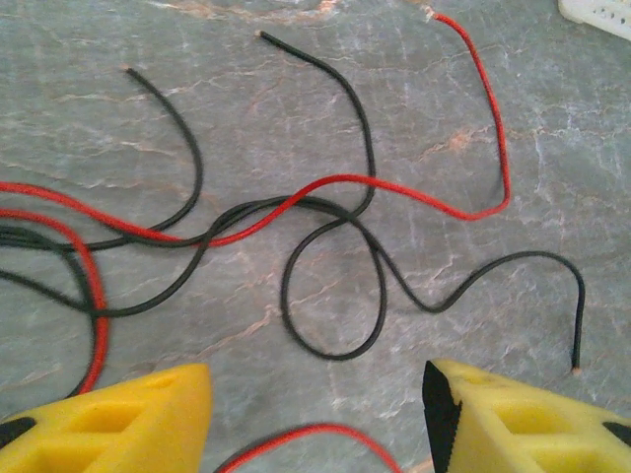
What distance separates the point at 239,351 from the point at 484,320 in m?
0.134

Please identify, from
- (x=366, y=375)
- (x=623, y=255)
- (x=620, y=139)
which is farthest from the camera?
(x=620, y=139)

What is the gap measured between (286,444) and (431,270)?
0.114 meters

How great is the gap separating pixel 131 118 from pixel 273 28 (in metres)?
0.093

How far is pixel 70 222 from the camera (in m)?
0.166

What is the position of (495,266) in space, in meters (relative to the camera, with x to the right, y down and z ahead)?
(0.103, 0.016, 0.215)

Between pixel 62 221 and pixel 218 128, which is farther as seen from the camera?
pixel 218 128

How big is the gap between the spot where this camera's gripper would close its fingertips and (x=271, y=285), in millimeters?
94

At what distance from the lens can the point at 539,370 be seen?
8.55 inches

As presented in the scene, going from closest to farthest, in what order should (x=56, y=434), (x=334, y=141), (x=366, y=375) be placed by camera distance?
(x=56, y=434) → (x=366, y=375) → (x=334, y=141)

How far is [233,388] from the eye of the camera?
0.561 feet

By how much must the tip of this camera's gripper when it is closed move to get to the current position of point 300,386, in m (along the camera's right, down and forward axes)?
(-0.006, 0.034, 0.085)

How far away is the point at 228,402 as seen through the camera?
6.66 inches

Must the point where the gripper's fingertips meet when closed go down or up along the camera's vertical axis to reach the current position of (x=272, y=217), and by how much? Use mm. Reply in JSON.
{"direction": "up", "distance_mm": 44}

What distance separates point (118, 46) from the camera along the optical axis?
188mm

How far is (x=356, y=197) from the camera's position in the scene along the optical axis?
207mm

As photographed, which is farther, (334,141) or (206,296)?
(334,141)

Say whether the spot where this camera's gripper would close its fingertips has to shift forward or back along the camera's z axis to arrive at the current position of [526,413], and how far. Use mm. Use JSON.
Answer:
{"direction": "back", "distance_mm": 23}

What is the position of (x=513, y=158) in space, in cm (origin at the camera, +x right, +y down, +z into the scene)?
(12.8, -5.0, 24.4)

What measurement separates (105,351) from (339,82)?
17.9 centimetres

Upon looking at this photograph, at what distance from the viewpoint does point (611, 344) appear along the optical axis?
0.235m

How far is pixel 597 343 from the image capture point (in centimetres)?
23.3

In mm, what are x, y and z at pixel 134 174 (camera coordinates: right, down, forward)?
(-81, -29, 178)

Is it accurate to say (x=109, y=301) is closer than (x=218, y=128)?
Yes

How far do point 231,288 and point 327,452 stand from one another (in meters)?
0.087

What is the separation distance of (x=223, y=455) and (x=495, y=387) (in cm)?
13.3

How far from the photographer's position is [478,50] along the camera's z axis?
254 millimetres
